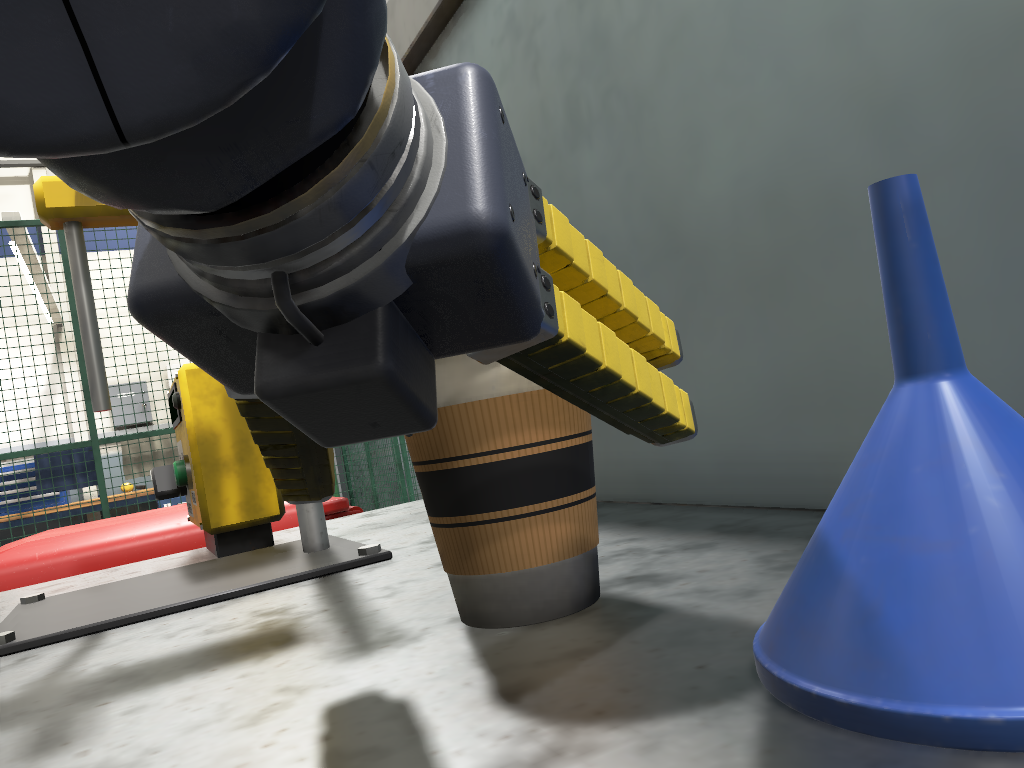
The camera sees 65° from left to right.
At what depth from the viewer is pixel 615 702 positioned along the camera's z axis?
218 millimetres

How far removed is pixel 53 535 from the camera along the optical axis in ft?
3.730

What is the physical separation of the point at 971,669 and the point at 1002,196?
234 millimetres

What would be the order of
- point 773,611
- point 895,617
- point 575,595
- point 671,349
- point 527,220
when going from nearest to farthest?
point 895,617, point 527,220, point 773,611, point 671,349, point 575,595

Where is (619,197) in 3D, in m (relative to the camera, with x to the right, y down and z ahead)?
(0.075, -0.130, 0.558)

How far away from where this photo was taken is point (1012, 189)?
32.1 cm

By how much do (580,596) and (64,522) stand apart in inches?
290.53

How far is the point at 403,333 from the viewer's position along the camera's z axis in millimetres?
183

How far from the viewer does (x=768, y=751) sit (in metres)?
0.175

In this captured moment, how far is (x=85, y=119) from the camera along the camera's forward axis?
100 mm

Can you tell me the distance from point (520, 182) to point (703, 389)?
332 millimetres

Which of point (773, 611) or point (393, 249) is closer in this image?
point (393, 249)

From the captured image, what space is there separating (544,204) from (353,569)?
363 millimetres

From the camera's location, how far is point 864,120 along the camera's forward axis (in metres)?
0.377

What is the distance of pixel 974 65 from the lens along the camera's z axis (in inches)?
12.90

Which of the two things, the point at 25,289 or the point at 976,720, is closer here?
the point at 976,720

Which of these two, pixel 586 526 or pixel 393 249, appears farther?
pixel 586 526

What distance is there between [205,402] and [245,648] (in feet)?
1.249

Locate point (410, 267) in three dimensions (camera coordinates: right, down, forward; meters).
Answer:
(-0.022, -0.025, 0.171)

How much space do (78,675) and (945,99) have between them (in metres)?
0.458

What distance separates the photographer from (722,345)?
486 millimetres

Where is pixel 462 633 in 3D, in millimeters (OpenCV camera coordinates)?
(-20, 99, 318)

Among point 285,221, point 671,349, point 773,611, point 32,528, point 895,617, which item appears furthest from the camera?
point 32,528
